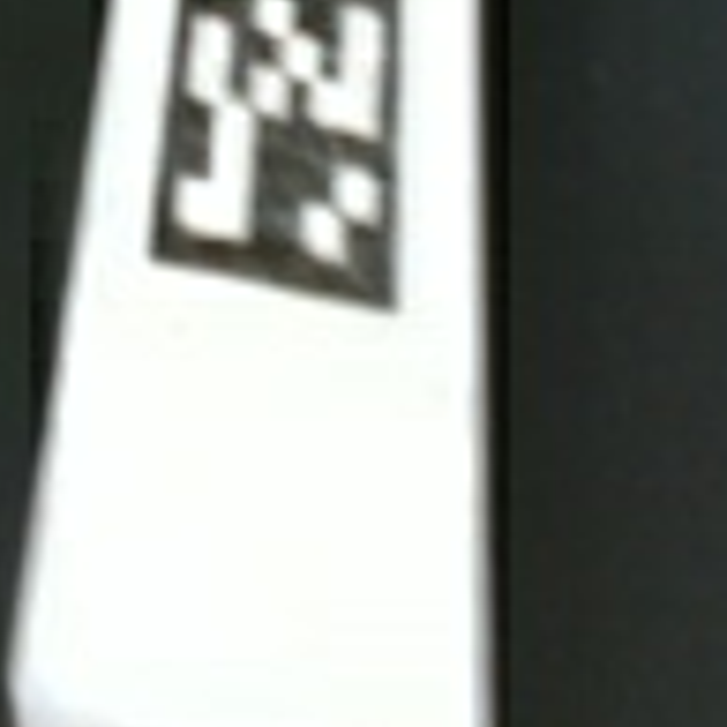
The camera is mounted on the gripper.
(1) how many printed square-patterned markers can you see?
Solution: just one
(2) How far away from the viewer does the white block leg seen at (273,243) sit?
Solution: 9.1 centimeters, roughly.
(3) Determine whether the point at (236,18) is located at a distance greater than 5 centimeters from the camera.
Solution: yes
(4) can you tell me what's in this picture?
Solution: a white, flat-sided piece with a black and white square-patterned marker, partly cut off at the top, against a dark background.
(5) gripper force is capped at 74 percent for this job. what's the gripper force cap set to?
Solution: 74 percent
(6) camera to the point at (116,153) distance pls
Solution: About 9.2 centimeters.
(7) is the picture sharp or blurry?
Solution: it's quite blurry and low-res, with soft edges all over.
